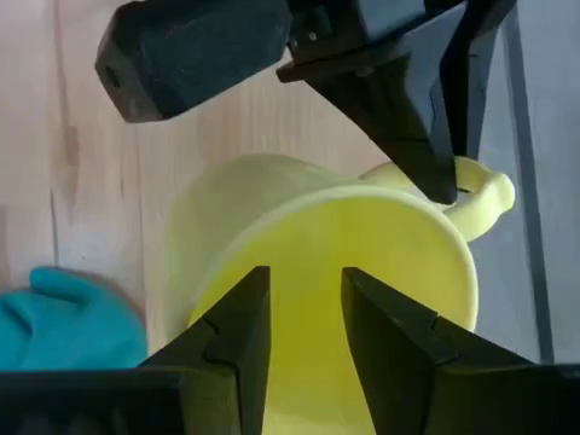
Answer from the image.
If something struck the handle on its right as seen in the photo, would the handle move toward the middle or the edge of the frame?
the middle

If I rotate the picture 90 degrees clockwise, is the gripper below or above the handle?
above

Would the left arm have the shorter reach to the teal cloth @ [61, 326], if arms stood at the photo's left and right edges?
yes

